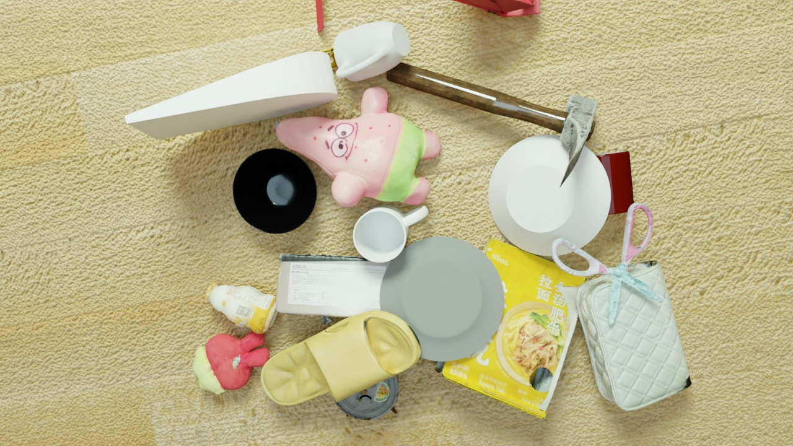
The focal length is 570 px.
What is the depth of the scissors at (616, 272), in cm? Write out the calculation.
Edges: (554, 262), (653, 217)
Real size across the view: about 14.7 cm
Size in pixels = sqrt((653 - 554)^2 + (262 - 217)^2) = 109 px
Depth = focal length * real size / size in pixels = 570 * 14.7 / 109 = 76.9 cm
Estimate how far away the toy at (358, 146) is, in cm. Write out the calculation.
Edges: (277, 140), (440, 140)
Real size across the view: about 23.0 cm
Size in pixels = 440 - 277 = 163 px
Depth = focal length * real size / size in pixels = 570 * 23.0 / 163 = 80.4 cm
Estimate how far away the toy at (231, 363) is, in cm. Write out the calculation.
Edges: (193, 360), (267, 360)
Real size across the view: about 11.6 cm
Size in pixels = 267 - 193 = 74 px
Depth = focal length * real size / size in pixels = 570 * 11.6 / 74 = 89.4 cm
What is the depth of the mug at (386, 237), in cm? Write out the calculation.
Edges: (359, 217), (426, 217)
Real size across the view: about 9.6 cm
Size in pixels = 426 - 359 = 67 px
Depth = focal length * real size / size in pixels = 570 * 9.6 / 67 = 81.7 cm
